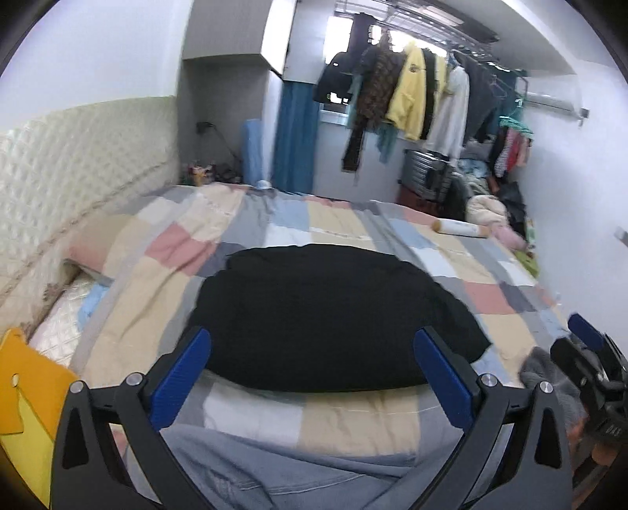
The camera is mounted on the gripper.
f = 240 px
**What's the depth of the patchwork bed cover at column 353, row 416 in this frame (centimeters)? Number only.**
35.4

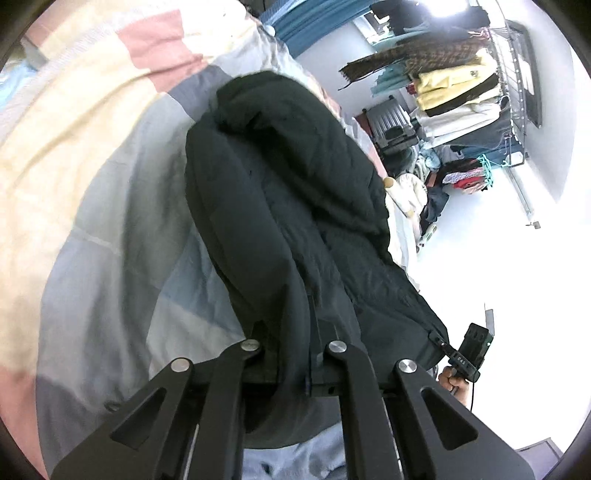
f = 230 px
**What's the depth of the surface at column 223, row 154 in this frame (centimeters)? Number only.**
16.4

